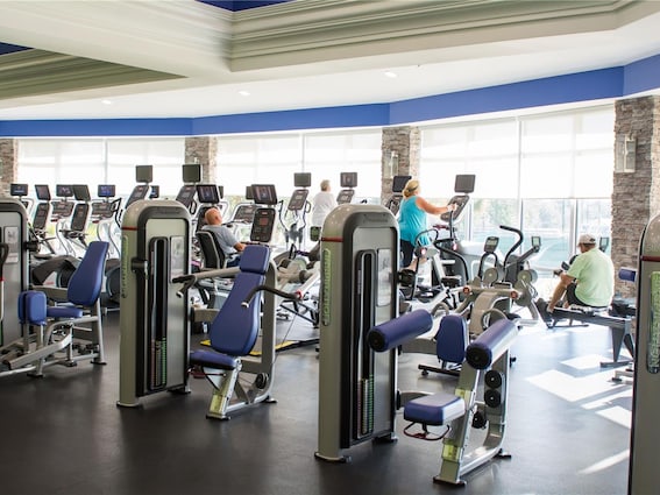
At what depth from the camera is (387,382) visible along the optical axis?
15.2 ft

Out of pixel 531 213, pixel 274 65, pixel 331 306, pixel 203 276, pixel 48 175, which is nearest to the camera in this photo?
pixel 331 306

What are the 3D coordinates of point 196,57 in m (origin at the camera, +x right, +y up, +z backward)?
(-1.52, 2.15, -8.31)

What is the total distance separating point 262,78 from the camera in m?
9.32

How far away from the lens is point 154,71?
970cm

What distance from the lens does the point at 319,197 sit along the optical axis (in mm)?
11835

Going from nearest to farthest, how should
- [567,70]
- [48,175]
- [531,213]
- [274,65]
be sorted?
[274,65] → [567,70] → [531,213] → [48,175]

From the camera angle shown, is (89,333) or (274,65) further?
(274,65)

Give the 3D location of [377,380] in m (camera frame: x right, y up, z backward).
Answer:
(0.29, -0.82, -4.53)

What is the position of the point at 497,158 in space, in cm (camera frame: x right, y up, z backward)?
(298, 157, -1312)

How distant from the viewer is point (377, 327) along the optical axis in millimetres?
4069

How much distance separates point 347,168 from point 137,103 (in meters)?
4.41

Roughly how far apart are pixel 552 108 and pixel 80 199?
8280 mm

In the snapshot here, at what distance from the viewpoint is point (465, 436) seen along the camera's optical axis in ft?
13.4

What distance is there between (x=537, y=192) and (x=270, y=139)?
635cm

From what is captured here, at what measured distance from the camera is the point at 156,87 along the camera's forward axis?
407 inches

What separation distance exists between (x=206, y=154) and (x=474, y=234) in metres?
6.41

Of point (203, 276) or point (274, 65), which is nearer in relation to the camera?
point (203, 276)

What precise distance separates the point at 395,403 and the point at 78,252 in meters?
14.9

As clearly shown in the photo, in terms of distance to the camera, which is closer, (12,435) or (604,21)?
(12,435)

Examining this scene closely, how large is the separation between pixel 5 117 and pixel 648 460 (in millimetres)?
16966

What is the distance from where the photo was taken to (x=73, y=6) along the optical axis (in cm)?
698

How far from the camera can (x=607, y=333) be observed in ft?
29.1
